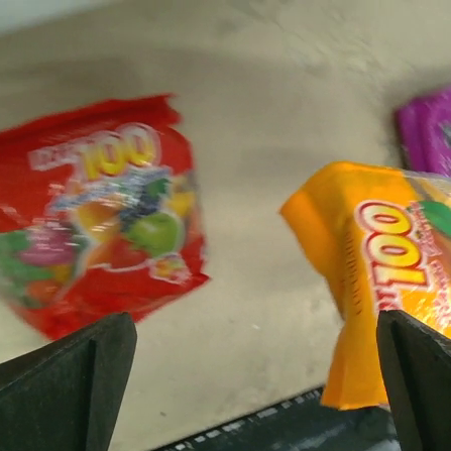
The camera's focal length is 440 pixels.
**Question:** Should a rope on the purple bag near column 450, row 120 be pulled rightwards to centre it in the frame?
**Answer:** no

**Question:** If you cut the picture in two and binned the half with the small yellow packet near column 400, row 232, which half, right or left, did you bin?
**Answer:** right

